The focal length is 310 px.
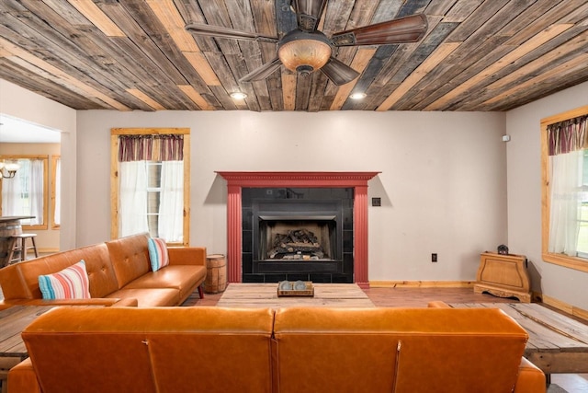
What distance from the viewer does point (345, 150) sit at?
172 inches

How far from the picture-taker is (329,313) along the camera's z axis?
3.75 ft

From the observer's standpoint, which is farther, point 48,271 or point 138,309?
point 48,271

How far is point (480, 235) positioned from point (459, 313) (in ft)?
12.5

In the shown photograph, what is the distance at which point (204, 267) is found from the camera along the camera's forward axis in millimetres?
3756

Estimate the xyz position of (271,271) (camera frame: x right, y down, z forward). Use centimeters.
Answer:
(-31, 102, 424)

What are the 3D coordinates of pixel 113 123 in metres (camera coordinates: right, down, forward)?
(-2.53, -1.02, 4.32)

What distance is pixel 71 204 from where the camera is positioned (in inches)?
166

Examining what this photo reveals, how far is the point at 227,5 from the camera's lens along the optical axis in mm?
1916

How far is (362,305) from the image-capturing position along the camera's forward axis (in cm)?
250

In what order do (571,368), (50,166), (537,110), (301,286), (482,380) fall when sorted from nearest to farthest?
1. (482,380)
2. (571,368)
3. (301,286)
4. (537,110)
5. (50,166)

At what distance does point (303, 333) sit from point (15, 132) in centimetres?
713

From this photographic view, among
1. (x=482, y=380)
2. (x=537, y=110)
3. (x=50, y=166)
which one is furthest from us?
(x=50, y=166)

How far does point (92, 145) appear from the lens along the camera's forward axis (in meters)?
4.32

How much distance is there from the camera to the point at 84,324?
110 cm

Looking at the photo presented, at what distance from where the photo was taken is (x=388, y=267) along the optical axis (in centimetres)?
437

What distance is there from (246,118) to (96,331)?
3623 millimetres

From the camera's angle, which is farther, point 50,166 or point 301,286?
point 50,166

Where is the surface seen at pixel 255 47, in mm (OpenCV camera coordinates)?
(-302, -1178, 2445)

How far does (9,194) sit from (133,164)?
4.69 m

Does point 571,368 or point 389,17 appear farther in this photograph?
point 389,17

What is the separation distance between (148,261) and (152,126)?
1.94 meters

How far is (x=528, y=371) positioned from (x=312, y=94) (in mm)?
3126
